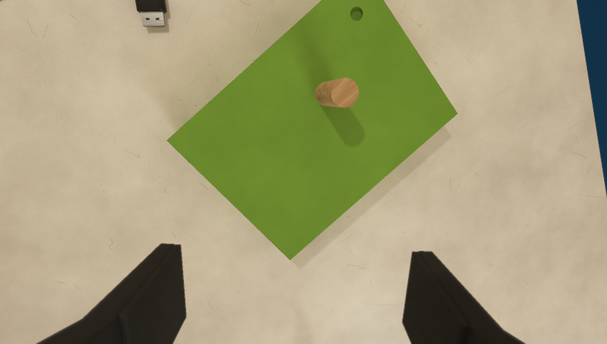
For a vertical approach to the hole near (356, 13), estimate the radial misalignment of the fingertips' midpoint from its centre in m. 0.12 m
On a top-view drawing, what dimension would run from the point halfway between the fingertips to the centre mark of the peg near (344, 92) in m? 0.07 m
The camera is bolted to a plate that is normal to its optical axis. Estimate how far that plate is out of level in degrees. 16°
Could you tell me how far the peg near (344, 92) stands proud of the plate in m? 0.04 m
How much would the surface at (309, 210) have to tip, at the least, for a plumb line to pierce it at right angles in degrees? 0°
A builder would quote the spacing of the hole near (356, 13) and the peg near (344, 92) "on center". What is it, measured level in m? 0.05 m
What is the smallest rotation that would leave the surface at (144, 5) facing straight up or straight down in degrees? 0°
